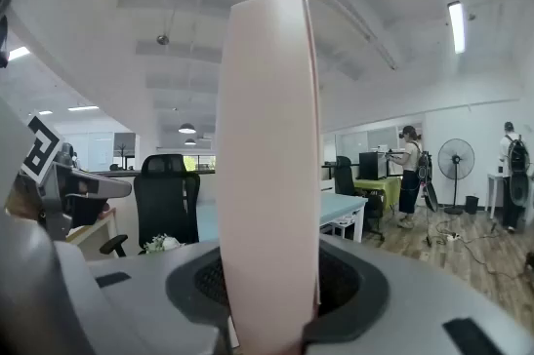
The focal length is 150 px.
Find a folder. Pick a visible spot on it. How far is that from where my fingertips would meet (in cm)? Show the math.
Where the fingertips would meet: at (272, 231), depth ≈ 10.7 cm
Folder: at (266, 171), depth ≈ 6.8 cm
Forward = object depth - fingertip depth = 6.8 - 10.7 = -3.9 cm
Right of the fingertips ≈ 0.0 cm
Down from the fingertips ≈ -4.9 cm
Distance = sqrt(forward^2 + right^2 + down^2) = sqrt((-3.9)^2 + 0.0^2 + (-4.9)^2) = 6.3 cm
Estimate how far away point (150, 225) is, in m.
0.799
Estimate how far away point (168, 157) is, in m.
0.950
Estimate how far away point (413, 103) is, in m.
2.524
